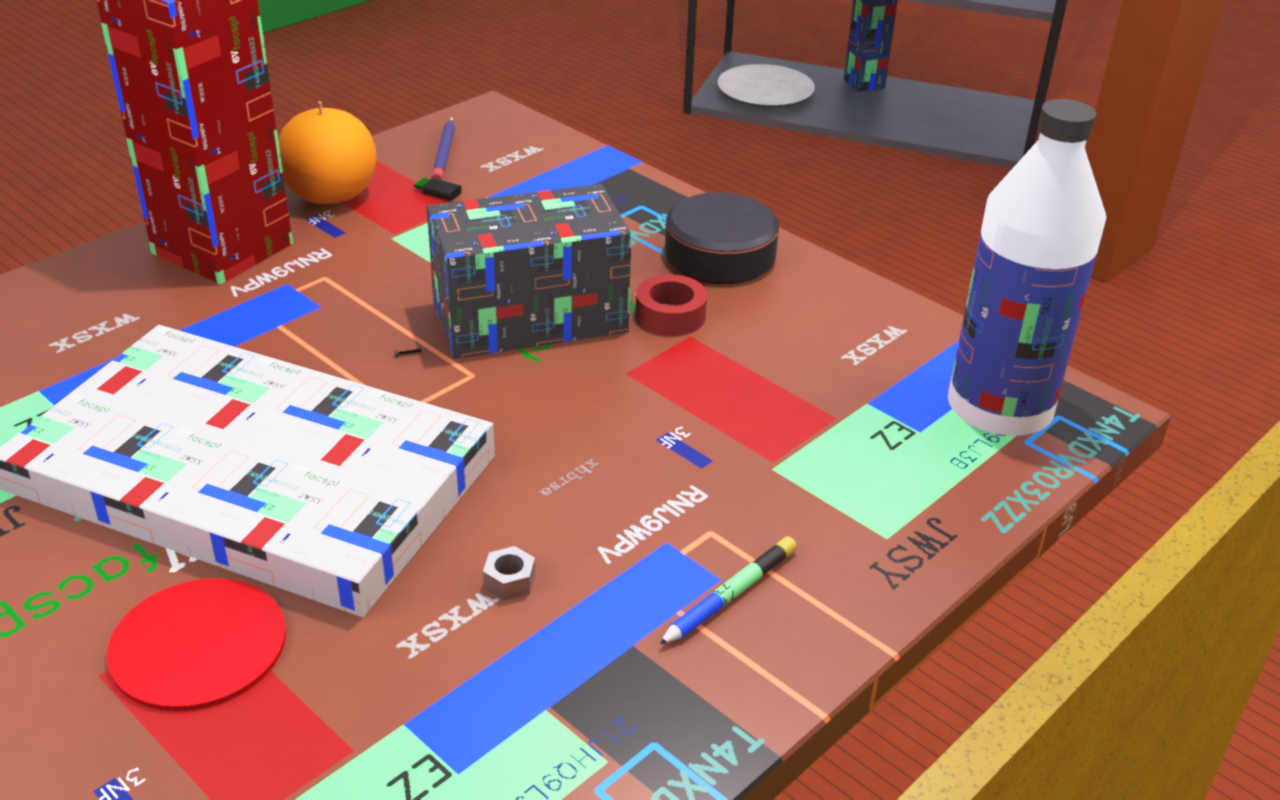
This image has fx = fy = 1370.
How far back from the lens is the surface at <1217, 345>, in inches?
Roughly 88.0 inches.

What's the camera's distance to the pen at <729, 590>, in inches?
Roughly 29.6 inches.

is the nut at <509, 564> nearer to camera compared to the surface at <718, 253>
Yes.

